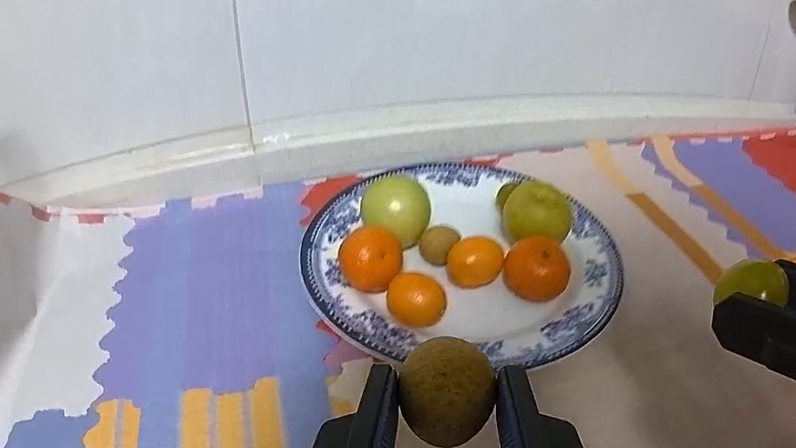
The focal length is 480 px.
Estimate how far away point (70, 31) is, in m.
0.254
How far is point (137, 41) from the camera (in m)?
0.284
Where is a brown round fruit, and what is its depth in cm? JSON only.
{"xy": [445, 376], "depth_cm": 11.2}
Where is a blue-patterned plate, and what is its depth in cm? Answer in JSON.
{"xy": [515, 331], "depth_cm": 28.2}
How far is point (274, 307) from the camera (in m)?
0.293
